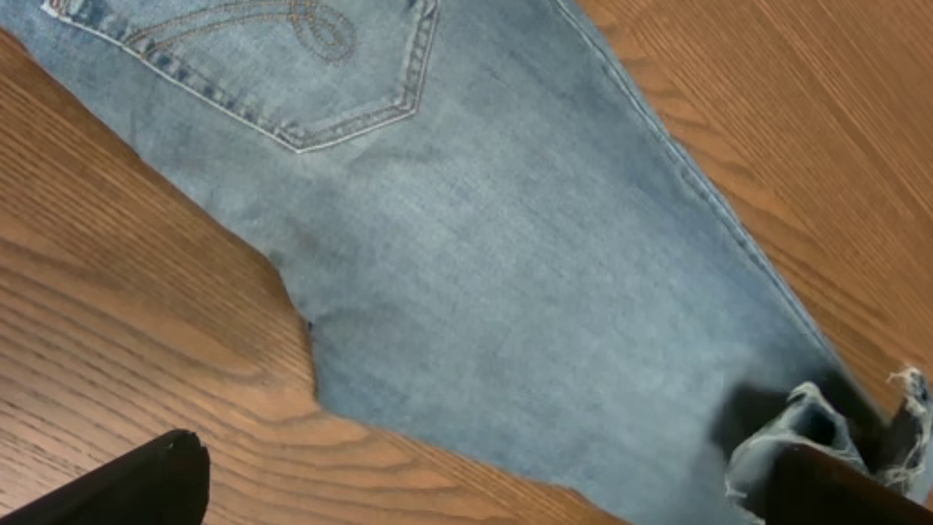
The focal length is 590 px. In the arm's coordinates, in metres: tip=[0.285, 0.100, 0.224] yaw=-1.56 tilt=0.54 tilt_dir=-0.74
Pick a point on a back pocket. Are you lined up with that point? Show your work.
Back pocket: pixel (277, 15)
Where the gripper would land: (321, 290)
Gap right in the picture: about -0.020 m
Gap up in the picture: about 0.138 m
Picture right, in the arm's axes = (cos(yaw), sin(yaw)) = (cos(-1.56), sin(-1.56)) = (0.011, -1.000)
Picture up, in the arm's axes = (-sin(yaw), cos(yaw)) = (1.000, 0.011)
Move = gap right * picture right + gap up * picture up = -0.020 * (0.011, -1.000) + 0.138 * (1.000, 0.011) = (0.138, 0.022) m
Target = tip + move = (0.285, 0.100) + (0.138, 0.022) = (0.423, 0.122) m
Distance to move = sqrt(0.138^2 + 0.022^2) = 0.140 m
Lined up (within 0.02 m)? 0.140 >= 0.02, so no
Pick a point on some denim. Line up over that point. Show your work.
Denim: pixel (358, 77)
Where the gripper would land: (321, 290)
Gap right in the picture: about 0.020 m
Gap up in the picture: about 0.111 m
Picture right, in the arm's axes = (cos(yaw), sin(yaw)) = (cos(-1.56), sin(-1.56)) = (0.011, -1.000)
Picture up, in the arm's axes = (-sin(yaw), cos(yaw)) = (1.000, 0.011)
Move = gap right * picture right + gap up * picture up = 0.020 * (0.011, -1.000) + 0.111 * (1.000, 0.011) = (0.111, -0.019) m
Target = tip + move = (0.285, 0.100) + (0.111, -0.019) = (0.396, 0.081) m
Distance to move = sqrt(0.111^2 + (-0.019)^2) = 0.113 m
Lined up already (within 0.02 m)? 0.113 >= 0.02, so no
